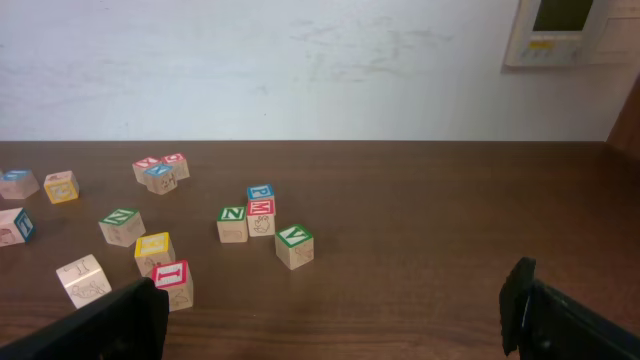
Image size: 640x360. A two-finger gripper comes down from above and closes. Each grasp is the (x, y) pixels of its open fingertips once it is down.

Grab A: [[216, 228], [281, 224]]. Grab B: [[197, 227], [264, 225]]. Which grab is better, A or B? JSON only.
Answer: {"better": "A", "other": "finger_hits_object"}

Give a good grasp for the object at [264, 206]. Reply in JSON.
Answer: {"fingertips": [[215, 223], [283, 213]]}

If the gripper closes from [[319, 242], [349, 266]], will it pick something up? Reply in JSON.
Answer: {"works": false, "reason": "misses"}

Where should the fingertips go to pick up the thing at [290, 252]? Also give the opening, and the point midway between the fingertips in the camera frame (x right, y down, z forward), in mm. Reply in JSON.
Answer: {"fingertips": [[273, 263], [315, 242]], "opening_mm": 53, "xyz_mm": [-23, 79, 348]}

